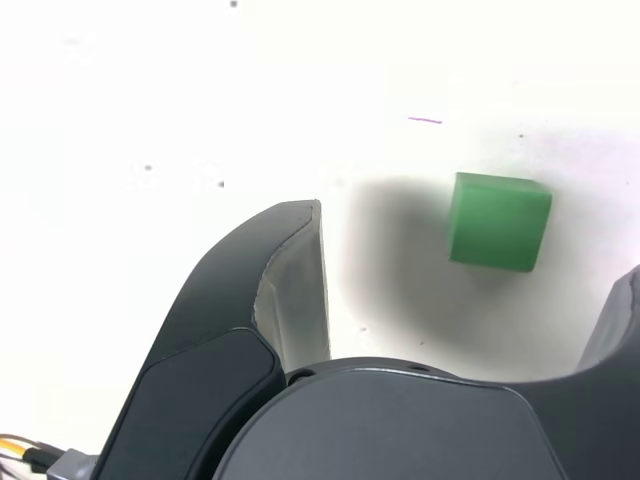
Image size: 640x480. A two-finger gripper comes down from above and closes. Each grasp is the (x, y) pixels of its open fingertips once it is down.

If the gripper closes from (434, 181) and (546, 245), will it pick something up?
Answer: Yes

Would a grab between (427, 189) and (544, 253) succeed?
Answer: Yes

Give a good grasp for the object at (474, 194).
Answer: [[429, 207], [551, 220]]

